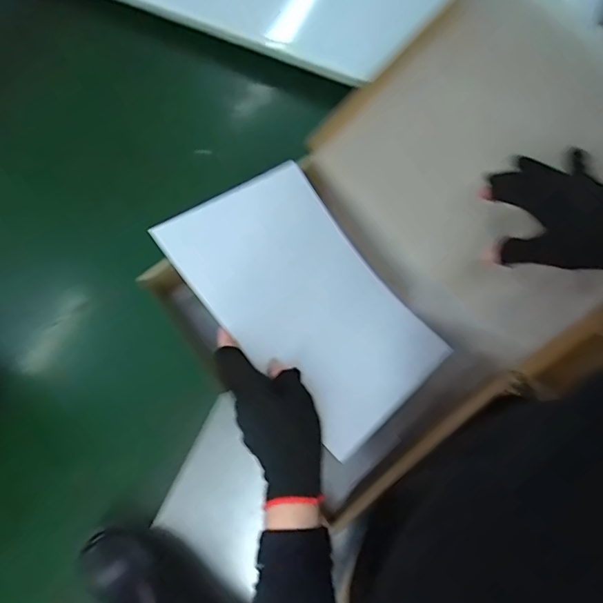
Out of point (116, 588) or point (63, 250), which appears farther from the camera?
point (63, 250)

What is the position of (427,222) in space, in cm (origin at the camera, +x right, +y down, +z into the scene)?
(13.2, -8.3, 50.7)

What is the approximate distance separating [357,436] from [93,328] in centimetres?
67.1

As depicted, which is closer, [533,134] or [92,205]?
[533,134]

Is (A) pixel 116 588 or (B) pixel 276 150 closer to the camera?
(A) pixel 116 588

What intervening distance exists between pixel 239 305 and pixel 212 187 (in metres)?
0.600

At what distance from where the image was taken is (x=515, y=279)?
0.444 metres

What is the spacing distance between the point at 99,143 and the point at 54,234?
21.2cm

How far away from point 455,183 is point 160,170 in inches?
29.34

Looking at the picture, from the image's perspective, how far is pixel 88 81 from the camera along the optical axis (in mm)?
973

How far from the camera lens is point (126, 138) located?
1.017 m

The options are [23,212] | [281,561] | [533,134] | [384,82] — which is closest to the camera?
[281,561]

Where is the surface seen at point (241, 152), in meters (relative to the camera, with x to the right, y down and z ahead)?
(-0.128, -0.319, 1.034)

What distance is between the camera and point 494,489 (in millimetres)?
459

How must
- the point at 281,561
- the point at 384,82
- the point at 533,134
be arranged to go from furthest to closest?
1. the point at 384,82
2. the point at 533,134
3. the point at 281,561

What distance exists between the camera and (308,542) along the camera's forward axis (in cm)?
38.0

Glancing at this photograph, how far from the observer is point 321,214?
0.567m

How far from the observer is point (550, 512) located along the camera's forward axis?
1.413 feet

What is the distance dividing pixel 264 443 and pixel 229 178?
759 millimetres

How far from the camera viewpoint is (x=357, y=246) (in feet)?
1.900

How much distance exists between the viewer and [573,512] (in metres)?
0.419

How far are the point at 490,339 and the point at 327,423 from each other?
7.42 inches

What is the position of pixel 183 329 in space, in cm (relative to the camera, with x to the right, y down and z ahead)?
(-13.9, 3.3, 56.7)
